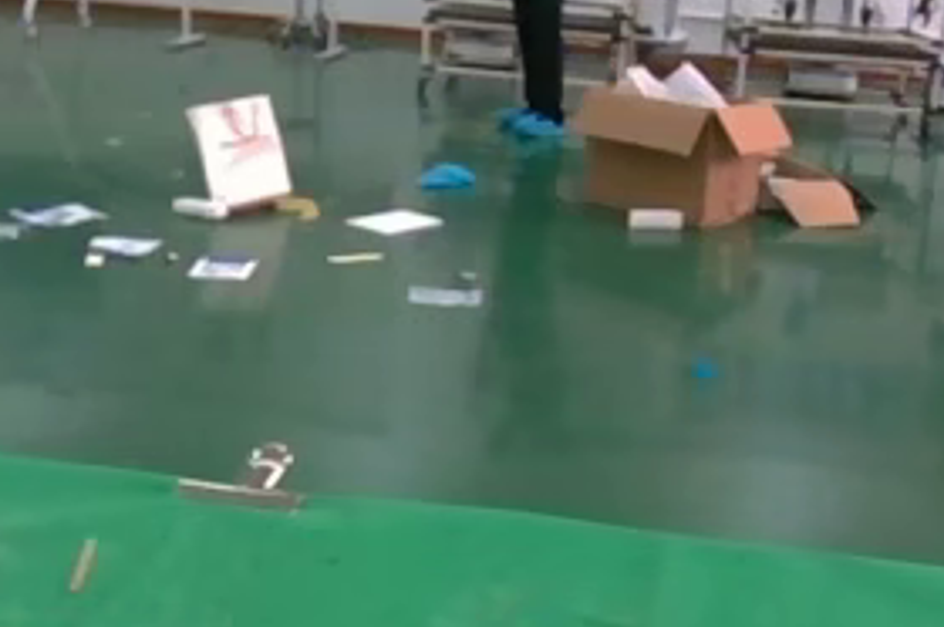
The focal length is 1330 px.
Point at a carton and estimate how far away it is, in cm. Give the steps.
Position in the image: (662, 153)
Edges: (588, 149), (759, 168)
Size in pixels = sqrt((759 - 588)^2 + (168 - 149)^2) = 172 px
Physical size: about 56.1 cm
Distance = focal length * physical size / size in pixels = 1330 * 56.1 / 172 = 433.8 cm
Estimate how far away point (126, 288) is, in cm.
330.8
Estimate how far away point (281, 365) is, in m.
2.934
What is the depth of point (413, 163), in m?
4.569
